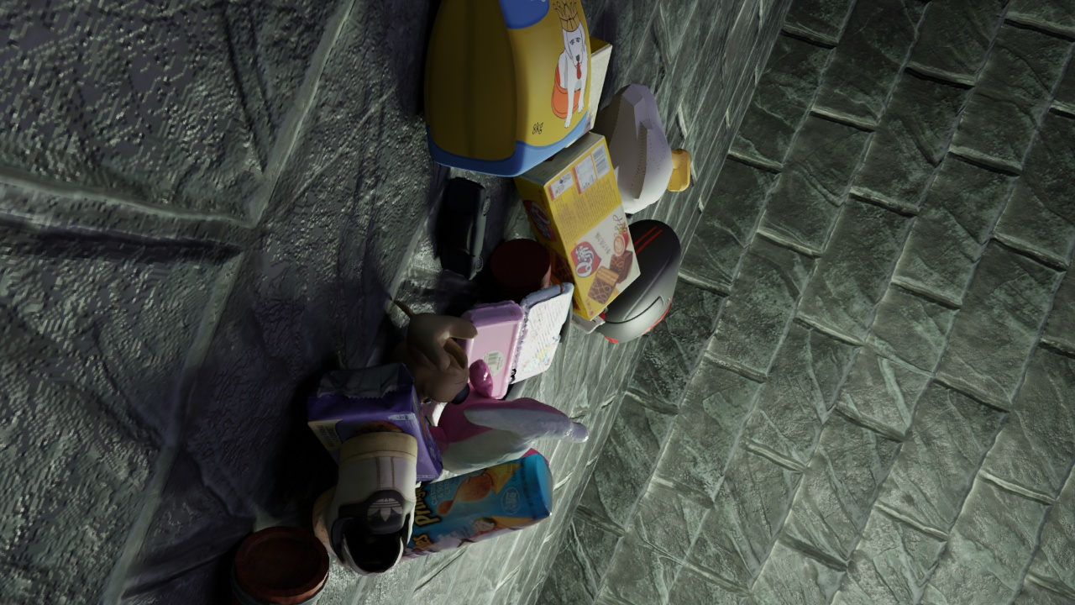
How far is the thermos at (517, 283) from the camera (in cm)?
103.7
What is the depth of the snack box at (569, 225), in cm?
99.0
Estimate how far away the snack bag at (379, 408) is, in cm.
73.9
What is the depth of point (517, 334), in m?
0.962
